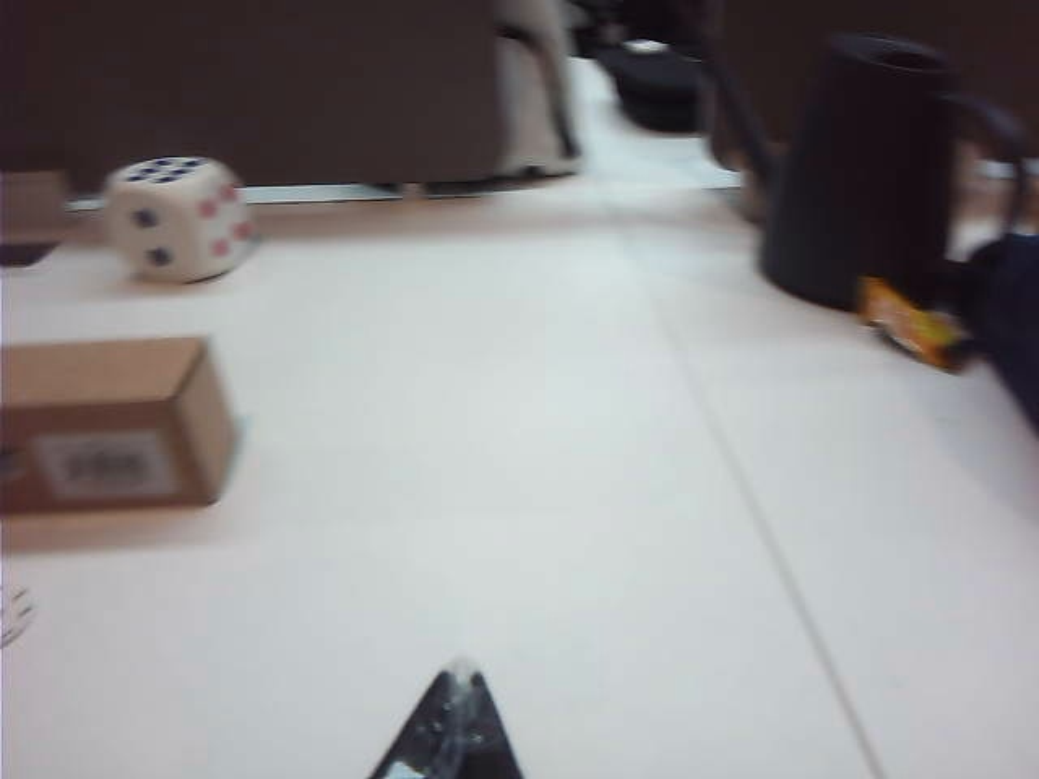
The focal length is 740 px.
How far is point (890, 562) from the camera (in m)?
0.347
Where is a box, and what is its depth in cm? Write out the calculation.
Position in the image: (109, 422)
Edge pixels: (110, 341), (120, 507)
Size in the image = sqrt((120 - 110)**2 + (507 - 341)**2) = 166 px
Physical size ~ 8.6 cm
Depth = focal length * physical size / size in the image = 740 * 8.6 / 166 = 38.3 cm
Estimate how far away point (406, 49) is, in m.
0.678
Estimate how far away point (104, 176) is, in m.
0.723
